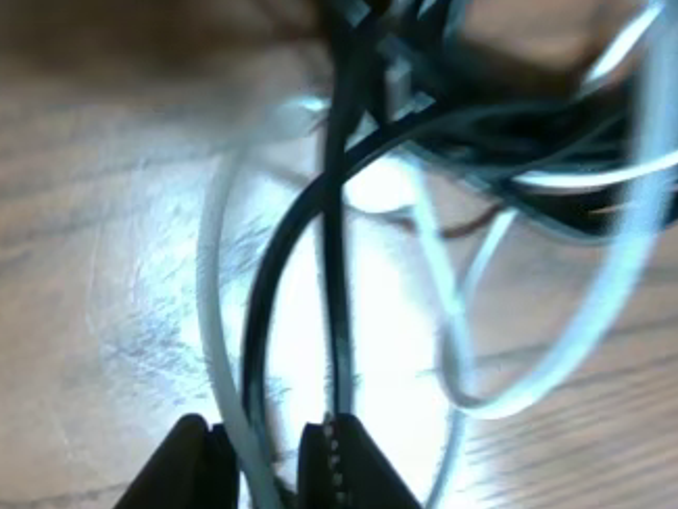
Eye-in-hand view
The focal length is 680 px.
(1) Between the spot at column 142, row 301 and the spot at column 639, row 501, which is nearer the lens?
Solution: The spot at column 142, row 301.
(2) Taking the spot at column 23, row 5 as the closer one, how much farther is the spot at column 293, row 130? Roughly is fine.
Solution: 23 mm.
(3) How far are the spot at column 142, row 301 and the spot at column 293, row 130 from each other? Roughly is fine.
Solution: 56 mm.
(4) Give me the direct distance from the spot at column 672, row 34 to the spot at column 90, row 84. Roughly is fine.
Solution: 133 mm.
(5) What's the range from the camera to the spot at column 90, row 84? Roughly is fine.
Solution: 140 mm.
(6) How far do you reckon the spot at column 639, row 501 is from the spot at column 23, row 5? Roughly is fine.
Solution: 222 mm.
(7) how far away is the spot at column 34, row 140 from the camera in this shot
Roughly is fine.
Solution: 142 mm.
